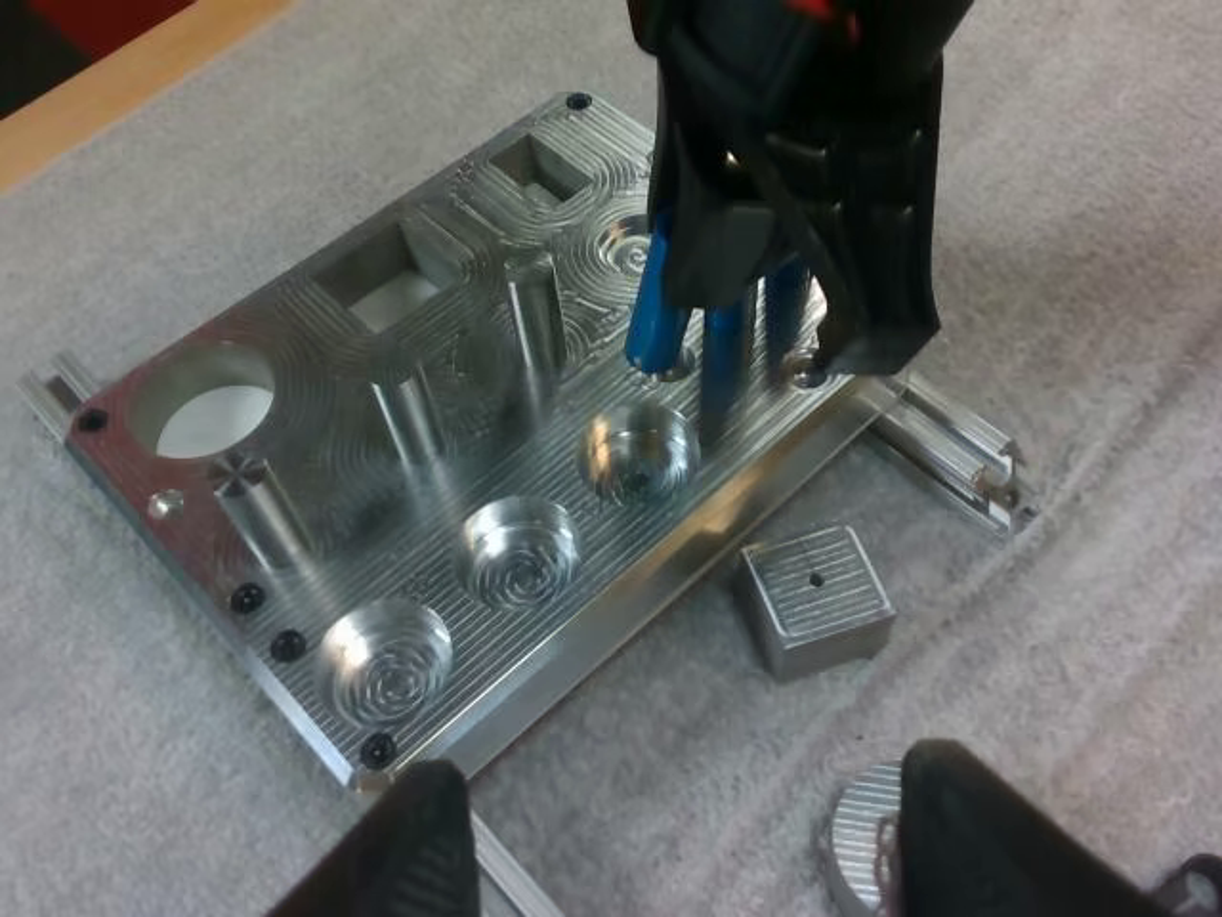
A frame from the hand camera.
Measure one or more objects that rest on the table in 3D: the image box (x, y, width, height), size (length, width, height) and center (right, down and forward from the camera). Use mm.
1. metal plate with holes: [741, 527, 154, 153]; [43, 41, 29]; [67, 51, 391] mm

